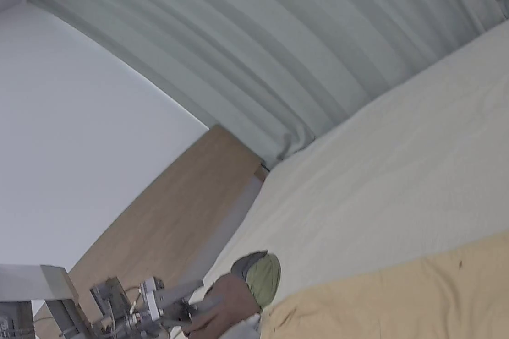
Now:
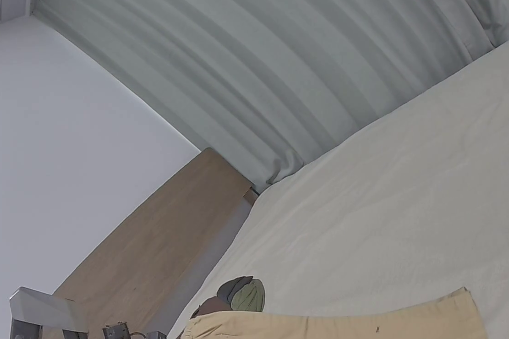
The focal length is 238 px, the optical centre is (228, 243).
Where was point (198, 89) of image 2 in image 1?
[203, 65]
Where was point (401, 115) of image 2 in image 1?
[414, 85]
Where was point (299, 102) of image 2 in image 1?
[309, 74]
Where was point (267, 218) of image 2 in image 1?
[279, 193]
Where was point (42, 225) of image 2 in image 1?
[51, 209]
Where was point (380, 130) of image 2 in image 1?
[393, 101]
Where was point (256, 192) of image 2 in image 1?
[266, 168]
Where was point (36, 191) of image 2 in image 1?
[44, 176]
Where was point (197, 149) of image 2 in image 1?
[205, 126]
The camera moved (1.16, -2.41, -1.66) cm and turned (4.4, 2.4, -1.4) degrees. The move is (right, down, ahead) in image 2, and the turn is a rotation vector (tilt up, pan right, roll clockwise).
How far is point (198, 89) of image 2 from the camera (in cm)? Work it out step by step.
Match in image 1: (203, 65)
Lens distortion: too large to triangulate
Estimated depth ≈ 121.4 cm
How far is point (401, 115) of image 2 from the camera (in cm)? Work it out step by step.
Match in image 1: (414, 85)
Lens distortion: too large to triangulate
Estimated depth ≈ 74.0 cm
